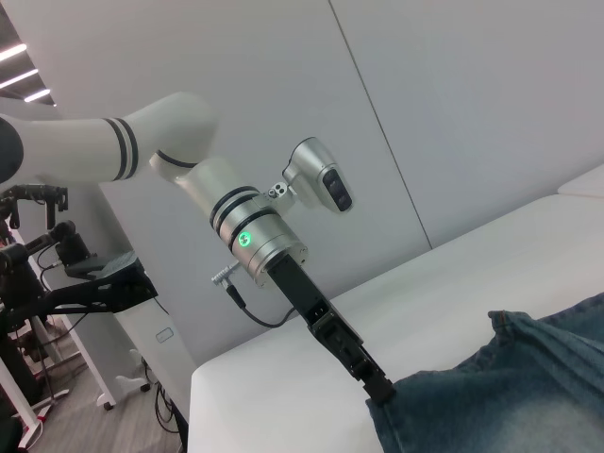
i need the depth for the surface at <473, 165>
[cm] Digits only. 87.6
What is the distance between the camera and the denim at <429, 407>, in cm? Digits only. 45.7
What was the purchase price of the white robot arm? The photo cannot show this.
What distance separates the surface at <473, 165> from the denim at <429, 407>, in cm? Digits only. 50.6
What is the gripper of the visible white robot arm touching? A piece of blue fabric.
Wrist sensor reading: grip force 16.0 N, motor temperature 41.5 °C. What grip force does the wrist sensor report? The wrist sensor reports a grip force of 16.0 N.
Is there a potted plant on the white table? No, there is not.
